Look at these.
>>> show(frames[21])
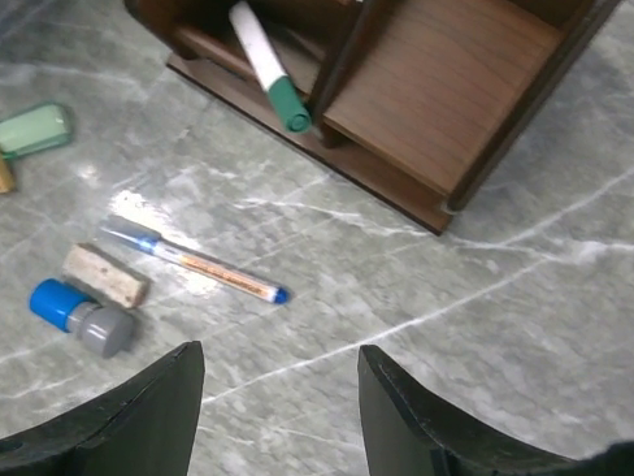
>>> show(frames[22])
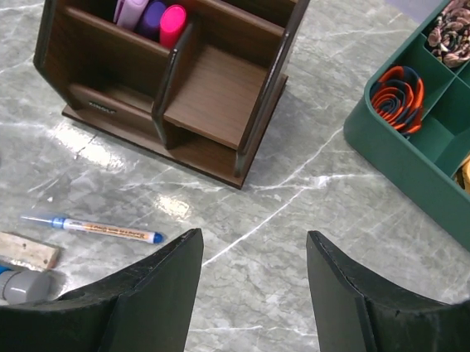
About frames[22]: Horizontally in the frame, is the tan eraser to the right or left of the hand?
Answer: left
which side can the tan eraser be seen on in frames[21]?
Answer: left
